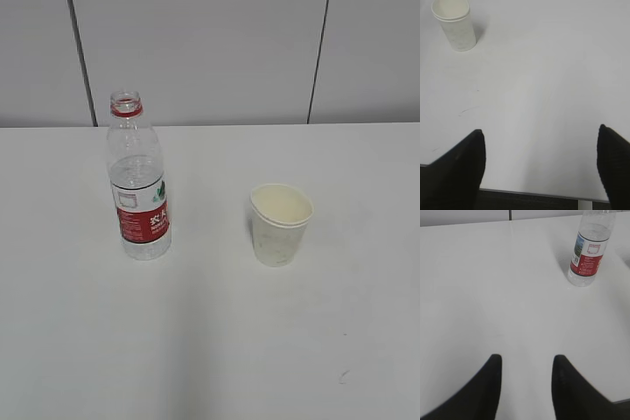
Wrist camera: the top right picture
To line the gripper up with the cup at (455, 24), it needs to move 0.147 meters left.
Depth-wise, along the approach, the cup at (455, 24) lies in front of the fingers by 0.308 meters.
